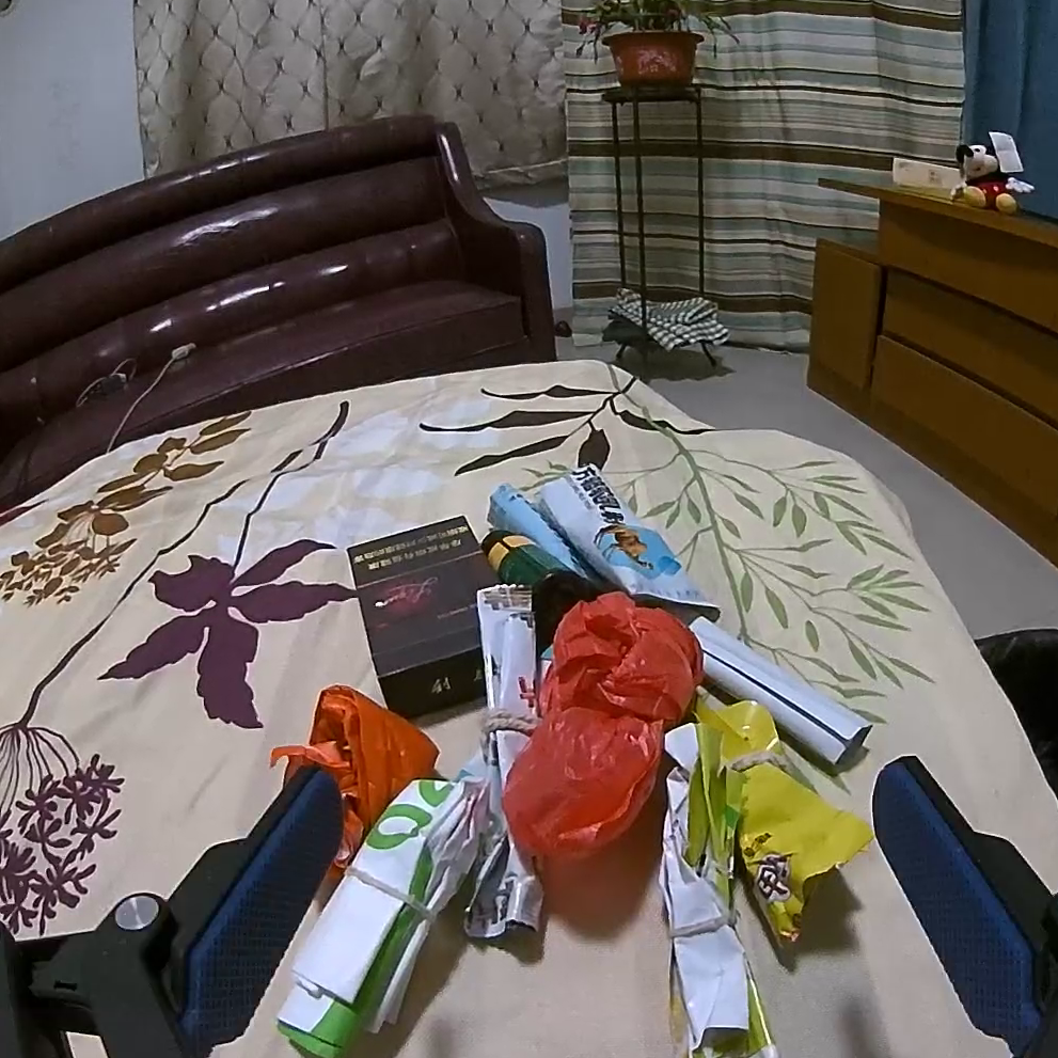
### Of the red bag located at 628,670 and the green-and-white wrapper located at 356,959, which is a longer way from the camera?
The red bag.

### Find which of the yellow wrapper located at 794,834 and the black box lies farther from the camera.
The black box.

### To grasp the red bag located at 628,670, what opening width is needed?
Approx. 3.5 cm.

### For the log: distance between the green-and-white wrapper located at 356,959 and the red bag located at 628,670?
Approx. 10.2 cm.

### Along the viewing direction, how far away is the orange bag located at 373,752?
Approx. 17.5 cm.

